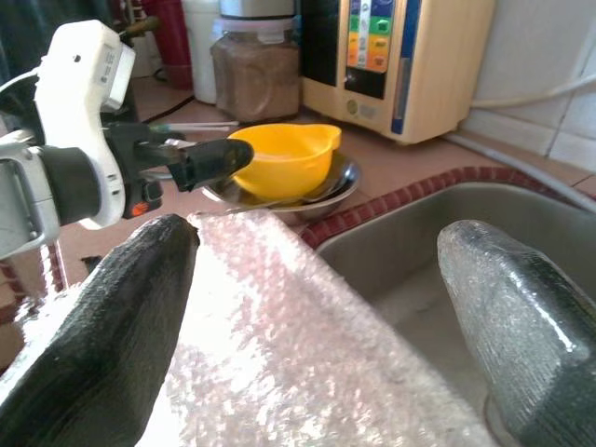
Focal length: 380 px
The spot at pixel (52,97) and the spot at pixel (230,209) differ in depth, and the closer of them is the spot at pixel (52,97).
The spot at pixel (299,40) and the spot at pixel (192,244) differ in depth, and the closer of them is the spot at pixel (192,244).
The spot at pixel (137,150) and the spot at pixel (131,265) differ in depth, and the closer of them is the spot at pixel (131,265).
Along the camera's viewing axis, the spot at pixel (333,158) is 39.5 cm out.
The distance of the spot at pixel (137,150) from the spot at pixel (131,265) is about 19.4 cm.
